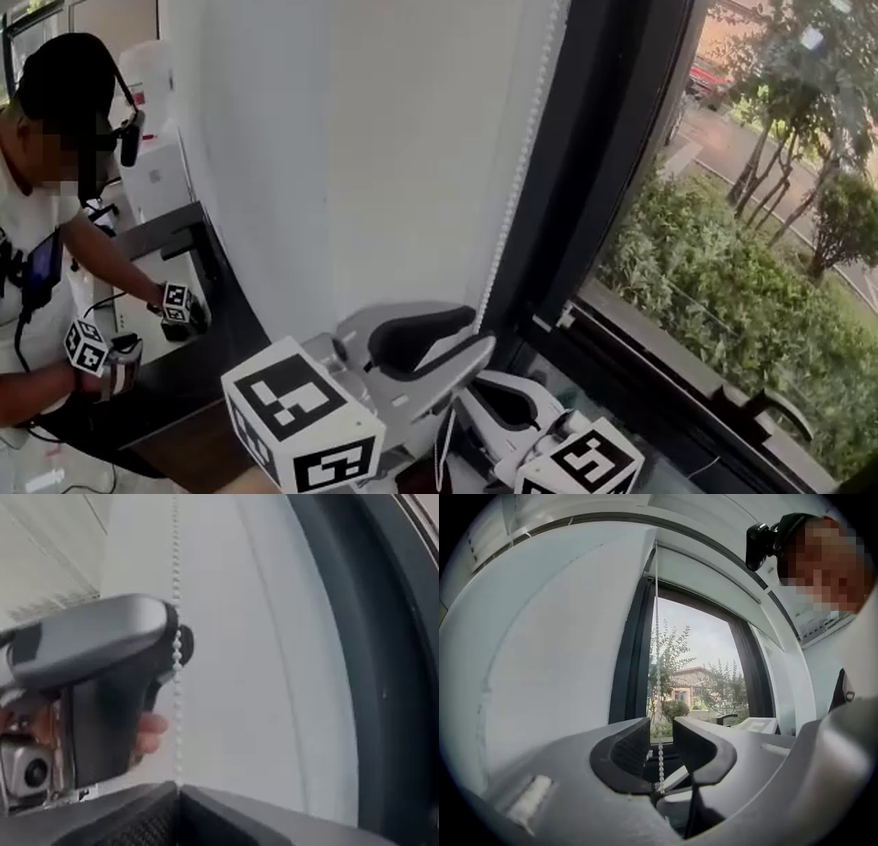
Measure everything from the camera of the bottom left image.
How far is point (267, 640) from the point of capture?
7.94 inches

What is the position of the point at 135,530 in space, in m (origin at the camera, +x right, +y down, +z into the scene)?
(-0.098, -0.176, 0.231)

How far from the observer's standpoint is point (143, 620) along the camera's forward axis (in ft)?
0.286

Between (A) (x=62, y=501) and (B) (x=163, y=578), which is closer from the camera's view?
(B) (x=163, y=578)

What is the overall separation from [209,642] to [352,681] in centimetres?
13.2

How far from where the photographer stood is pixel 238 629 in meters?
0.205

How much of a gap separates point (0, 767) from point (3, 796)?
0.056ft

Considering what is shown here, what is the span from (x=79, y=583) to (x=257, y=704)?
9.762 ft

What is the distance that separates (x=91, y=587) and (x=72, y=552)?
66.5 cm

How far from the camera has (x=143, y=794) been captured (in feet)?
0.271

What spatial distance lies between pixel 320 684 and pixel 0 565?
3.017 m

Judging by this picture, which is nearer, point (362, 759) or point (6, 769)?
point (6, 769)

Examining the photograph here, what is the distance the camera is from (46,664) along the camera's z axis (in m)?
0.072

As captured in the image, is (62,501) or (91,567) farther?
(91,567)

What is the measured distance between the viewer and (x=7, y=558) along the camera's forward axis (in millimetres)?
1488

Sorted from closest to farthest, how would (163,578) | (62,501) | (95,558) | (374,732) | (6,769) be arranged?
(6,769) → (374,732) → (163,578) → (62,501) → (95,558)

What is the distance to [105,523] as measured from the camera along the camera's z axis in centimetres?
158.7

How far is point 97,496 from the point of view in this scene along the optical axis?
129.5 centimetres

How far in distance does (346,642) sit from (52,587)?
313.6cm

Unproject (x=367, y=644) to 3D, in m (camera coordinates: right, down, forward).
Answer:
(0.121, -0.022, 0.165)

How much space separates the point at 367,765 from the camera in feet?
0.513

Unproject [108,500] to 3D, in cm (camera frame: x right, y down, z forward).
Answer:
(-83.7, -140.7, 136.9)

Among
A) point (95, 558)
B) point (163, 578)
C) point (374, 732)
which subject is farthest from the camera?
point (95, 558)
